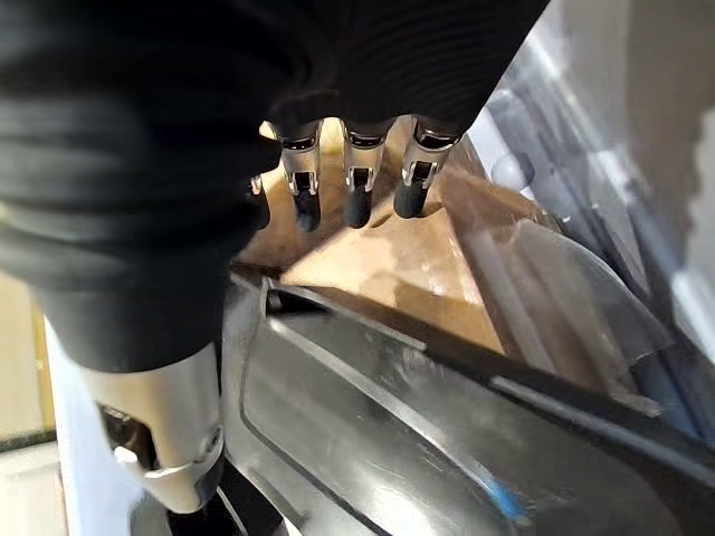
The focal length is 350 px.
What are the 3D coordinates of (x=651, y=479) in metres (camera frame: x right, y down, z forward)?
(0.093, 0.057, 0.104)

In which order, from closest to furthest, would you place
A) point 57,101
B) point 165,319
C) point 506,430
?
point 57,101 < point 165,319 < point 506,430

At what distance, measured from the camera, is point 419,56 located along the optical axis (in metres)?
0.065

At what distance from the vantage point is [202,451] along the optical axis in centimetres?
8.7

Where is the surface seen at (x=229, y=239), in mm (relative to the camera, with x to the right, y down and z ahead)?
(-19, -8, 62)

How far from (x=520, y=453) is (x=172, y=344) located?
12.1 centimetres

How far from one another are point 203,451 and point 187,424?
0.52 inches

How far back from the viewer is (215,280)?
2.54 inches

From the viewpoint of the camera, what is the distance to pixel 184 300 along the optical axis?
6.3 cm

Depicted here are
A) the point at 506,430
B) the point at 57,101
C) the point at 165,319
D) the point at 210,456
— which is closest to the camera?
the point at 57,101

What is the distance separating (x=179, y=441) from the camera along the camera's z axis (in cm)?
8.0

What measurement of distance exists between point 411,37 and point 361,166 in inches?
3.39

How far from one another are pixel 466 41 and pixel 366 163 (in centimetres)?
8.2

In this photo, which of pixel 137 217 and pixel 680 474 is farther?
pixel 680 474

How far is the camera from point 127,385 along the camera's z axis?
6.8cm

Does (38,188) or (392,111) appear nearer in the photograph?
(38,188)

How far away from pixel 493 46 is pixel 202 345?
0.264ft

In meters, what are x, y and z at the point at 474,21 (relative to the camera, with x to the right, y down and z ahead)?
(0.023, -0.045, 0.060)

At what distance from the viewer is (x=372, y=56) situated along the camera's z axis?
0.063m

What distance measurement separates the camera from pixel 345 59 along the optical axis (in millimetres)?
62

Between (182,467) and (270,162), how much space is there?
0.073 m

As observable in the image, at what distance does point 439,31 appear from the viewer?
61 millimetres

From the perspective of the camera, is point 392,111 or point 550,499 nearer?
point 392,111
